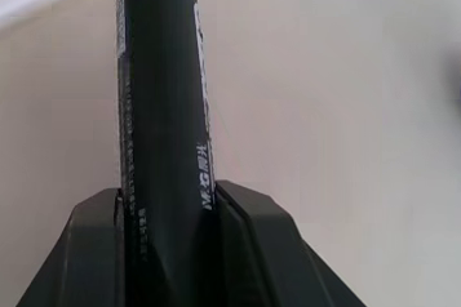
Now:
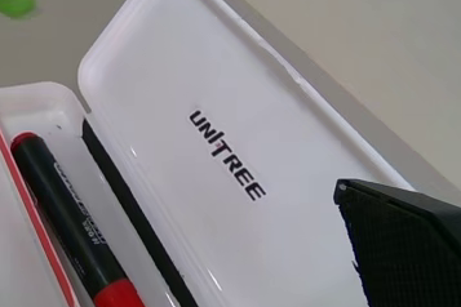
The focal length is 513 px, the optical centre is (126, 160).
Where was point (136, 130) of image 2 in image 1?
out of view
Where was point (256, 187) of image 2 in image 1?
out of view
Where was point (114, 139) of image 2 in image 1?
out of view
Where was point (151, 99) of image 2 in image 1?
out of view
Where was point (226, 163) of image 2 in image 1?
out of view
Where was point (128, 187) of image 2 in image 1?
out of view
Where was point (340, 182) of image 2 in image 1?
on the gripper
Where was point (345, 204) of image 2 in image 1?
on the gripper
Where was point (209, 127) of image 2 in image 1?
out of view
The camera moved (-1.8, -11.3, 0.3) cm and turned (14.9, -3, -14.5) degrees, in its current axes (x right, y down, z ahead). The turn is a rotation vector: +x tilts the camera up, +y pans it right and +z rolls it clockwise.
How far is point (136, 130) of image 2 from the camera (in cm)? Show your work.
Match in image 1: out of view, so can't triangulate
Depth ≈ 25.7 cm
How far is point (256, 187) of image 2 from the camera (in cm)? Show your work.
Match in image 1: out of view, so can't triangulate
Depth ≈ 21.3 cm
